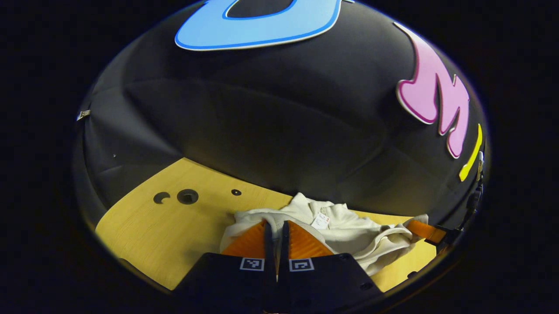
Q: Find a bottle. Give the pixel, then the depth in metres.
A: I can't see the bottle here.
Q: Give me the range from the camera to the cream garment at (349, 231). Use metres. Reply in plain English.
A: The range from the camera to the cream garment at (349, 231) is 0.249 m.
